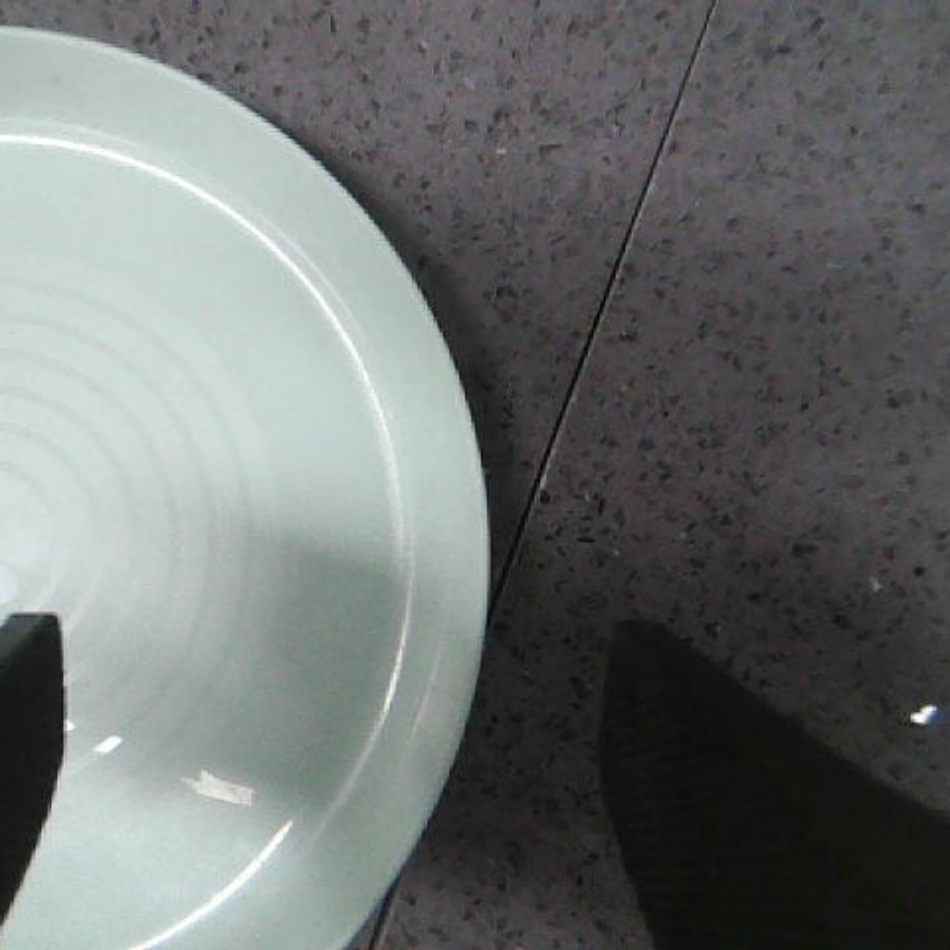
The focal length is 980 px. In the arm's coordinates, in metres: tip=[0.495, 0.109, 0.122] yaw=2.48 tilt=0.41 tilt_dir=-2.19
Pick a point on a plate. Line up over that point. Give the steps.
Plate: pixel (68, 347)
Going straight down, the gripper lands at: (336, 629)
Error right in the picture ≈ -0.049 m
Error up in the picture ≈ 0.050 m
Picture right, in the arm's axes = (cos(yaw), sin(yaw)) = (cos(2.48), sin(2.48)) = (-0.789, 0.614)
Picture up, in the arm's axes = (-sin(yaw), cos(yaw)) = (-0.614, -0.789)
Move = error right × picture right + error up × picture up = -0.049 × (-0.789, 0.614) + 0.050 × (-0.614, -0.789) = (0.008, -0.070) m
New position = tip + move = (0.495, 0.109) + (0.008, -0.070) = (0.503, 0.039) m
Distance to move = √(0.008² + (-0.070)²) = 0.070 m
Already lined up (within 0.02 m)? 0.070 ≥ 0.02, so no
